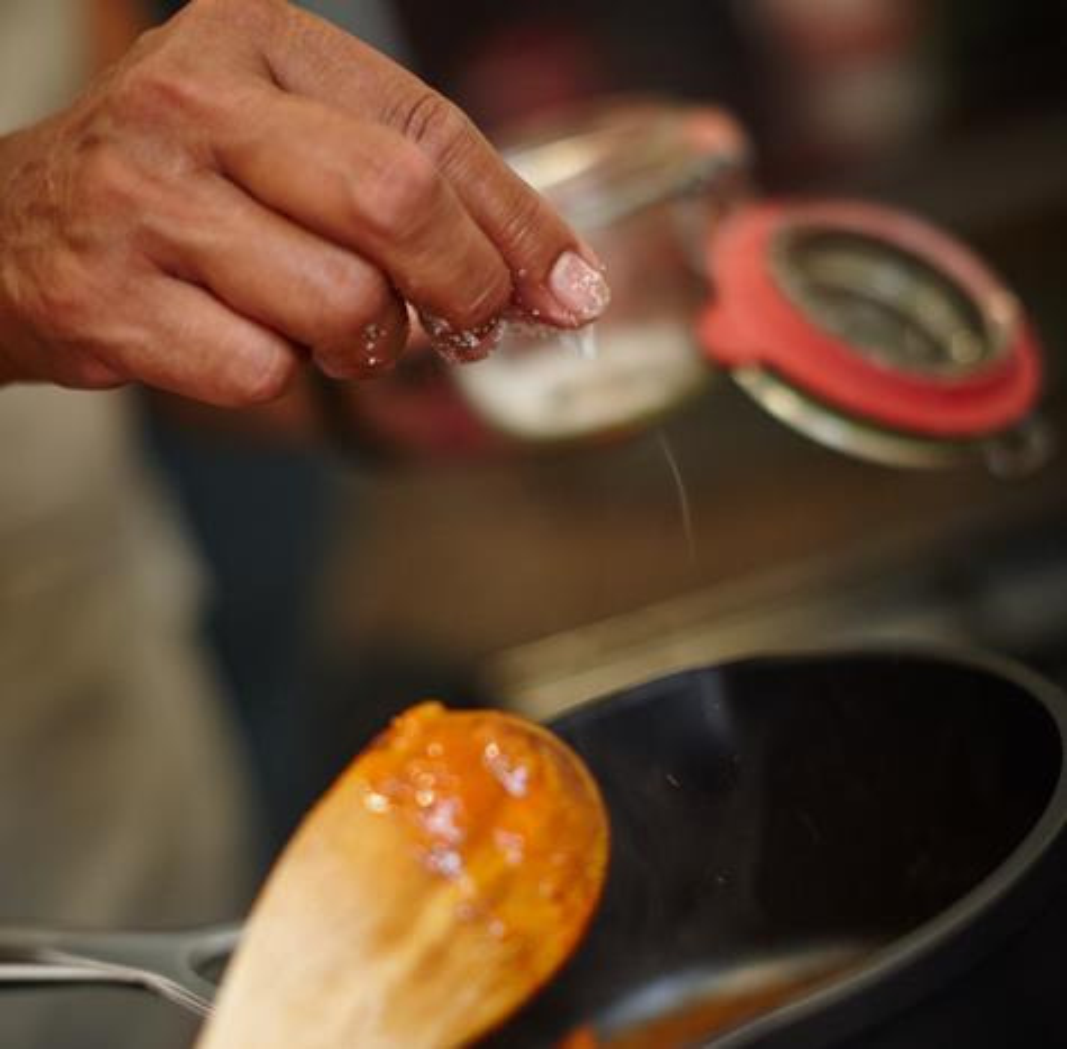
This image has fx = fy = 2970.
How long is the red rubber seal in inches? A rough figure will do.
4
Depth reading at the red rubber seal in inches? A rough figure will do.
30
